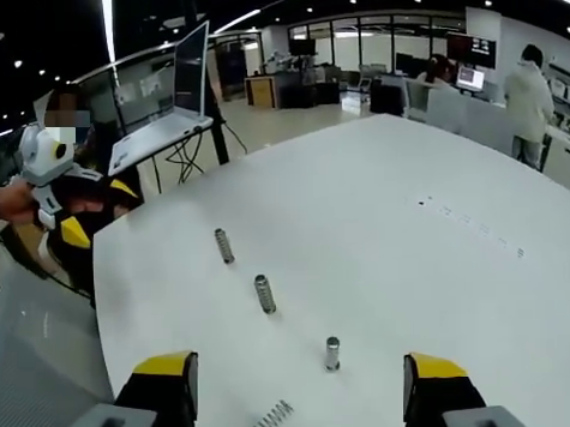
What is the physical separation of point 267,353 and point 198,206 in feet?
1.212

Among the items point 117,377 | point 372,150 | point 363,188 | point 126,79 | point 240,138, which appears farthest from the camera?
point 126,79

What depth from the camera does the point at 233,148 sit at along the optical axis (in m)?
3.102

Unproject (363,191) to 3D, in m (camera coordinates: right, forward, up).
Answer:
(0.158, 0.500, 0.048)

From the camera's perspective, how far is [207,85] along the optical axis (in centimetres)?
51.2

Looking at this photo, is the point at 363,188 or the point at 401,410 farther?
the point at 363,188

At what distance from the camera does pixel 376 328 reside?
25.4cm

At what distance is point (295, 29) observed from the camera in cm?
505.1

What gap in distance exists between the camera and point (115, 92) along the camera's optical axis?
14.001ft

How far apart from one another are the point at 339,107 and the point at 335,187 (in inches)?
187.15

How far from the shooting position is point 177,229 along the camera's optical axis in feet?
1.535

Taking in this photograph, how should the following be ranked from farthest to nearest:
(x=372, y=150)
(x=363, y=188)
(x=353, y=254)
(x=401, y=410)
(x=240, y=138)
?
(x=240, y=138) → (x=372, y=150) → (x=363, y=188) → (x=353, y=254) → (x=401, y=410)

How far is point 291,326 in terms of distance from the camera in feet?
0.894

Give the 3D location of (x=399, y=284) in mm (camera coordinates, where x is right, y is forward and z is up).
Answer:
(150, 300, -91)

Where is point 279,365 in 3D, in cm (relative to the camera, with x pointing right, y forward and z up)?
(-0.8, 23.4, -15.9)

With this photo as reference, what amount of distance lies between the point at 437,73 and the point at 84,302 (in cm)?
237.0

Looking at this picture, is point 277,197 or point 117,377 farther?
point 277,197

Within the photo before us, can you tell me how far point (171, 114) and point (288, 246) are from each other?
2.144ft

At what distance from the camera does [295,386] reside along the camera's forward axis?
8.29 inches

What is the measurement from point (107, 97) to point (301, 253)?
6.115 meters

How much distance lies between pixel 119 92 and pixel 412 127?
5.937 meters

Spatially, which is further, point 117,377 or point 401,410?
point 117,377

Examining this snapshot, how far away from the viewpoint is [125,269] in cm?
39.1
